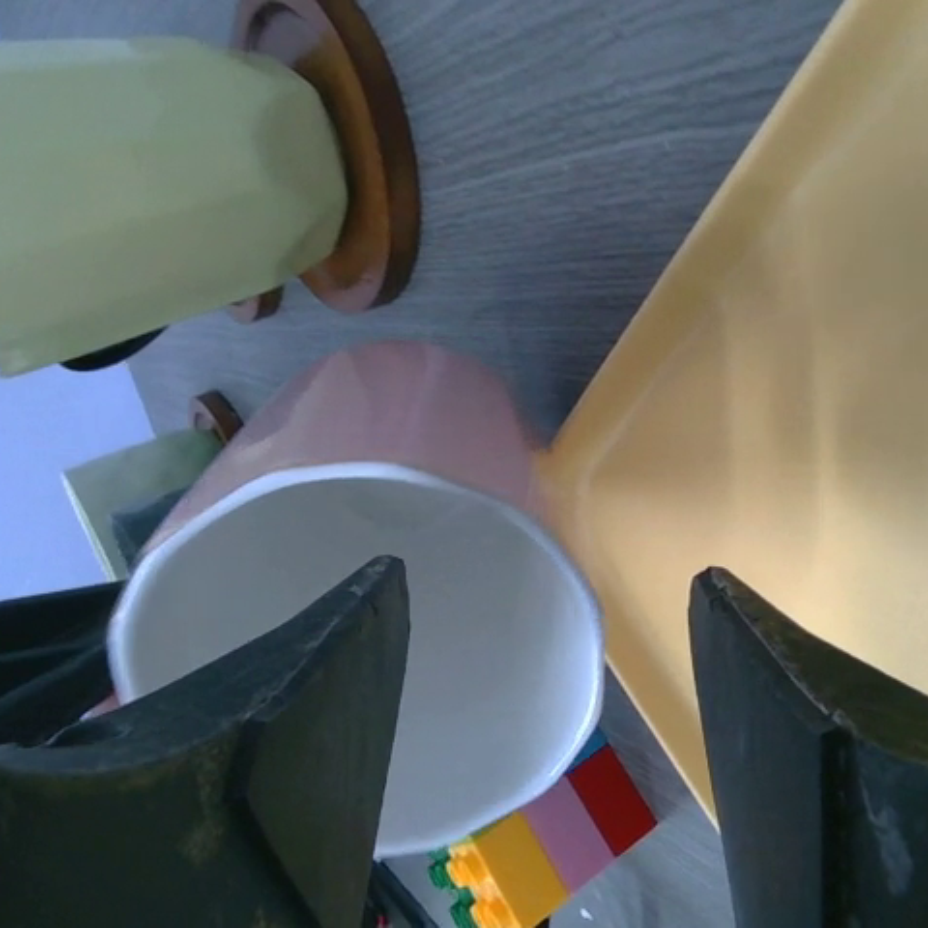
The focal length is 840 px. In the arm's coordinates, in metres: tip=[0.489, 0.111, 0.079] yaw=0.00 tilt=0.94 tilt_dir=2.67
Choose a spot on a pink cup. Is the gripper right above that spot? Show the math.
Pink cup: pixel (377, 464)
Spot straight below the gripper: (756, 474)
Offset right in the picture ~ -0.010 m
Offset up in the picture ~ 0.027 m
Picture right, in the arm's axes = (cos(yaw), sin(yaw)) = (cos(0.00), sin(0.00)) = (1.000, 0.000)
Picture up, in the arm's axes = (-sin(yaw), cos(yaw)) = (0.000, 1.000)
Move = offset right * picture right + offset up * picture up = -0.010 * (1.000, 0.000) + 0.027 * (0.000, 1.000) = (-0.010, 0.027) m
Goal = tip + move = (0.489, 0.111) + (-0.010, 0.027) = (0.479, 0.138) m
Distance to move = sqrt((-0.010)**2 + 0.027**2) = 0.029 m
Lined up (within 0.02 m)? 0.029 >= 0.02, so no
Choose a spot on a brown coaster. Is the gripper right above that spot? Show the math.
Brown coaster: pixel (331, 49)
Spot straight below the gripper: (756, 474)
Offset right in the picture ~ -0.152 m
Offset up in the picture ~ 0.080 m
Picture right, in the arm's axes = (cos(yaw), sin(yaw)) = (cos(0.00), sin(0.00)) = (1.000, 0.000)
Picture up, in the arm's axes = (-sin(yaw), cos(yaw)) = (0.000, 1.000)
Move = offset right * picture right + offset up * picture up = -0.152 * (1.000, 0.000) + 0.080 * (0.000, 1.000) = (-0.152, 0.080) m
Goal = tip + move = (0.489, 0.111) + (-0.152, 0.080) = (0.337, 0.191) m
Distance to move = sqrt((-0.152)**2 + 0.080**2) = 0.172 m
Lined up (within 0.02 m)? 0.172 >= 0.02, so no
